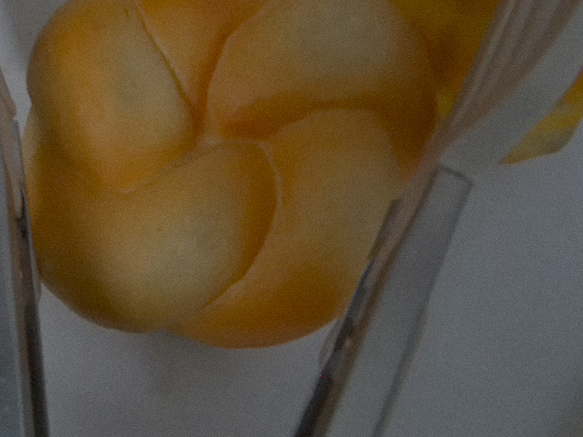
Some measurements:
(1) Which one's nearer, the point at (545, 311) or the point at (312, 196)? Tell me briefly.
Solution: The point at (312, 196) is closest.
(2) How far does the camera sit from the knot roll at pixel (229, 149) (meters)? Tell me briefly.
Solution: 0.122m from the camera.
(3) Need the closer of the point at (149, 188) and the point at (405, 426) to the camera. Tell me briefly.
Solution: The point at (149, 188) is nearer.
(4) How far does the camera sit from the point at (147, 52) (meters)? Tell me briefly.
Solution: The depth is 0.118m.
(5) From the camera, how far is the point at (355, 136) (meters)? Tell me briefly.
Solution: Estimated at 0.130m.
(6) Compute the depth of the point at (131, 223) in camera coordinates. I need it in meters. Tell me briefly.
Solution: It's about 0.115m away.
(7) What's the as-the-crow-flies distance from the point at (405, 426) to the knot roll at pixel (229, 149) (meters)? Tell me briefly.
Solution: Close to 0.094m.
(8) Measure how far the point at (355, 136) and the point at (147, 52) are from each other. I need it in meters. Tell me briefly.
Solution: Somewhere around 0.046m.
